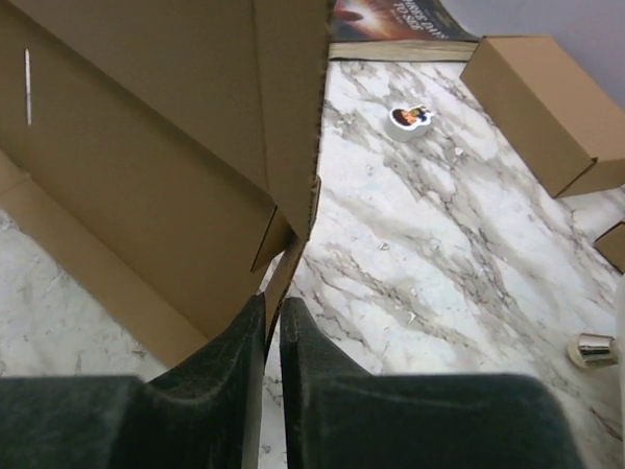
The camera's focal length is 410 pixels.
<question>What distance along the pointing axis separates the jaws from the box near x=556, y=117? Tell me briefly.</question>
<answer>Approximately 9.6 in.</answer>
<question>How far in front of the end effector tip, along its axis, is the cardboard near x=609, y=244? Tell me briefly.</question>
<answer>It's 5.6 in.</answer>
<question>Measure how far the book is from the gripper's fingertips. Tell me briefly.</question>
<answer>My estimate: 16.5 in.</answer>
<question>how far is the box near x=556, y=117 off the gripper centerline, left or right? Tell me briefly.</question>
<answer>Just about 9.8 in right.</answer>
<question>State the lateral offset of the cardboard near x=609, y=244 with respect to the gripper tips. Tell me briefly.</question>
<answer>For the cardboard near x=609, y=244: 11.1 in right.</answer>
